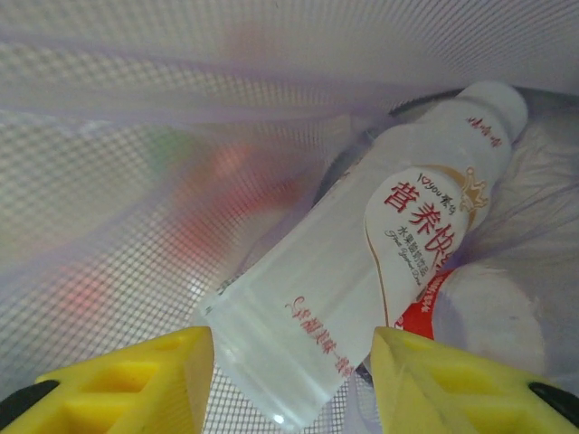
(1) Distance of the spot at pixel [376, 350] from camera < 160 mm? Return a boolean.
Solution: True
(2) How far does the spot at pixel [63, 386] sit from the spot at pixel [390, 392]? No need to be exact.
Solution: approx 65 mm
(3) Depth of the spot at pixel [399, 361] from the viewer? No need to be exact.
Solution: It's about 73 mm away.
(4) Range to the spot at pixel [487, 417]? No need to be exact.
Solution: Approximately 58 mm.
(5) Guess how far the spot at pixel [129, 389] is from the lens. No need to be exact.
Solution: About 73 mm.
